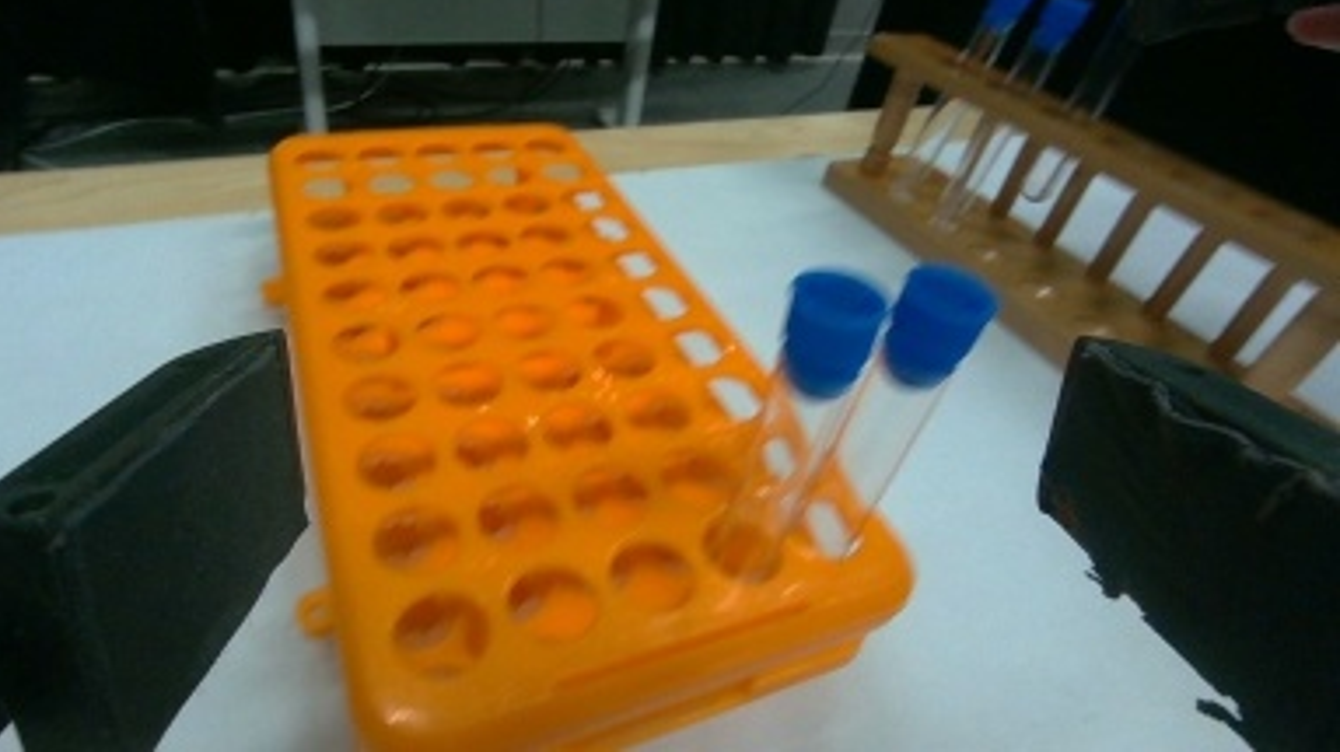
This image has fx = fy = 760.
Q1. When the orange rack at x=530, y=376 is moved to the blue cap at x=946, y=306, does it go right or left in the photo?
Options: left | right
A1. right

Q2. With respect to the wooden rack at x=1065, y=302, what is the relative position of the blue cap at x=946, y=306 along the camera's left/right, up/down and forward/back axes?
Options: 0.147 meters right; 0.009 meters down; 0.204 meters back | 0.147 meters left; 0.009 meters down; 0.204 meters back
A2. 0.147 meters left; 0.009 meters down; 0.204 meters back

Q3. Would you say the wooden rack at x=1065, y=302 is closer to the viewer than the orange rack at x=530, y=376, or farther from the viewer?
Options: closer | farther
A3. farther

Q4. is a 0.03 meters opening between the fingers too small for the blue cap at x=946, y=306?
Options: No | Yes
A4. No

